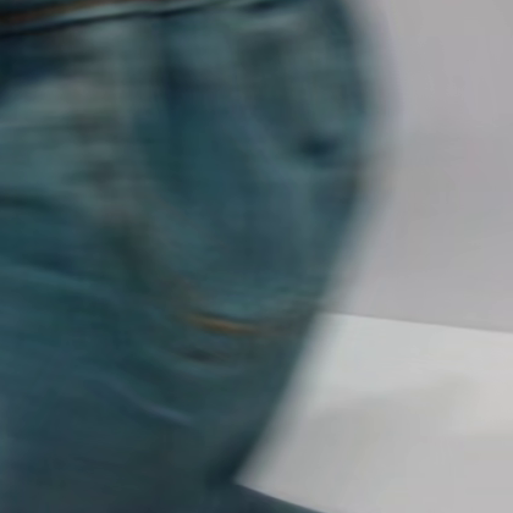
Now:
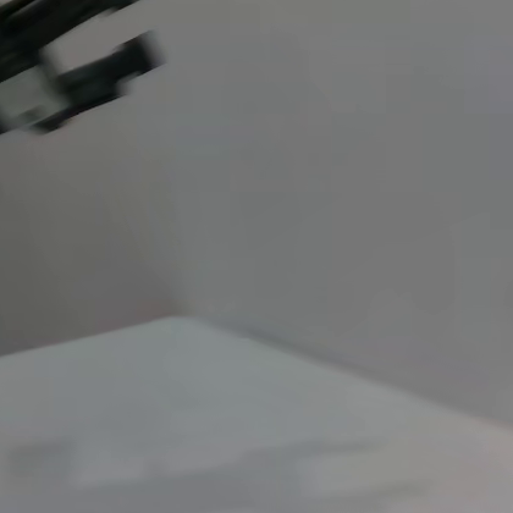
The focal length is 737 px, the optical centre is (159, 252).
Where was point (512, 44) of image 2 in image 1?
out of view
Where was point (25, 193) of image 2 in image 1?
out of view
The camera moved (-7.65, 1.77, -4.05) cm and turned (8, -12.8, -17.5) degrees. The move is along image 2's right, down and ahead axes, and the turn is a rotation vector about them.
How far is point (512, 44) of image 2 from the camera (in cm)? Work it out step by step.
Same point in image 1: out of view, so can't triangulate
Depth by eye: about 42.1 cm
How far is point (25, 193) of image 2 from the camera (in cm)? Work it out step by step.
Same point in image 1: out of view, so can't triangulate
Depth by eye: about 106.6 cm
